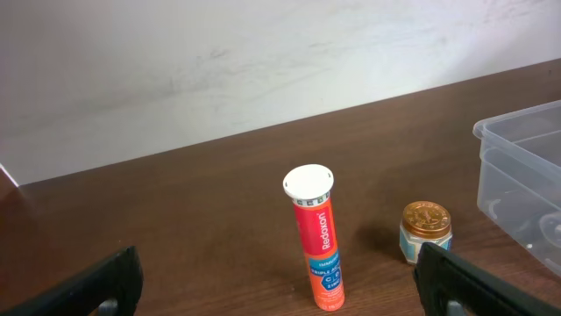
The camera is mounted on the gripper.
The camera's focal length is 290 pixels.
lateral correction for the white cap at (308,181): right
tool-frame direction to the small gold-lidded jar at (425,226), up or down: down
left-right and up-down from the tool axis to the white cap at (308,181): right by 2 cm, down by 2 cm
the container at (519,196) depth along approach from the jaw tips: 14 cm
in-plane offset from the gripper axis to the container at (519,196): right by 21 cm, down by 7 cm
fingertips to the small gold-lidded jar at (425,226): 19 cm
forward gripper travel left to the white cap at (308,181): 9 cm
